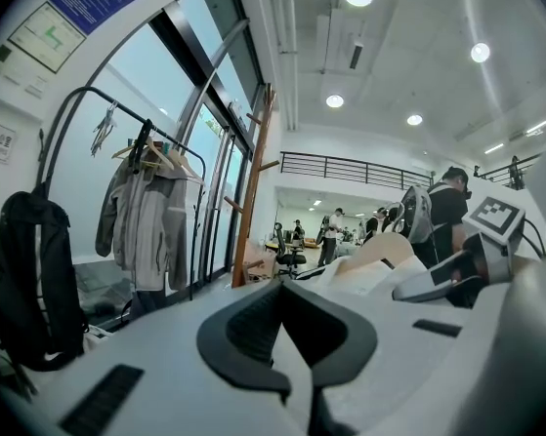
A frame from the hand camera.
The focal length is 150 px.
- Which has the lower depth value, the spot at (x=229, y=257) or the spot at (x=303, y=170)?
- Comparing how far the spot at (x=229, y=257) and the spot at (x=303, y=170) are from the camera, the nearer is the spot at (x=229, y=257).
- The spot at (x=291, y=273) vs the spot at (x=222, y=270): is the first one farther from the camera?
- Yes.
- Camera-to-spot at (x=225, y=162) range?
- The spot at (x=225, y=162) is at a depth of 2.05 metres.
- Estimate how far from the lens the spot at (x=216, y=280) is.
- The spot at (x=216, y=280) is at a depth of 2.29 metres.
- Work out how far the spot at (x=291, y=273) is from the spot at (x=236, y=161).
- The actual distance between the spot at (x=291, y=273) and the spot at (x=236, y=161) is close to 2.45 metres.
